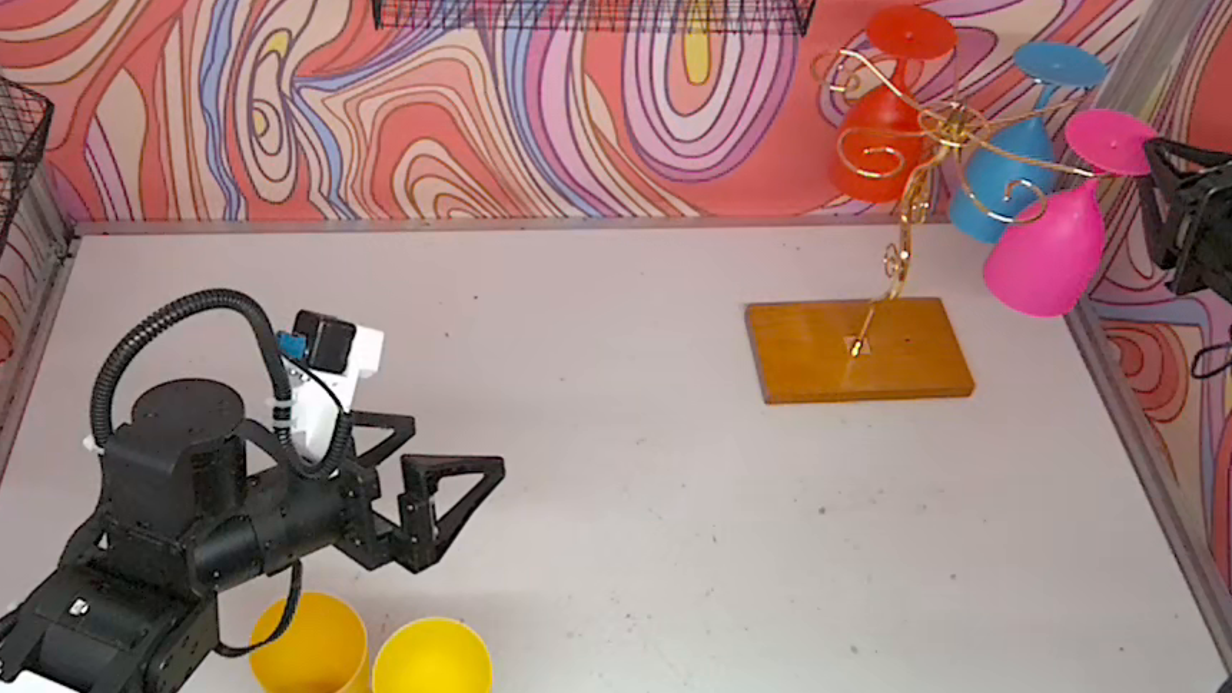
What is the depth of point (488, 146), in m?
1.20
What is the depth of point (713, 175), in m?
1.24
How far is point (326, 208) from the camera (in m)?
1.26
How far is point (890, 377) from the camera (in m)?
1.11
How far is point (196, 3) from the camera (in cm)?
105.9
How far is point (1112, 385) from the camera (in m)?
1.15
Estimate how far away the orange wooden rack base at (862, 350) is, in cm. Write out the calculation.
Edge pixels: (755, 356), (968, 343)
True size ≈ 22.4 cm
Apparent size = √((968 - 755)² + (356 - 343)²) = 213 px
Focal length ≈ 1050 px
Distance from the camera = focal length × true size / apparent size = 1050 × 22.4 / 213 = 110.4 cm
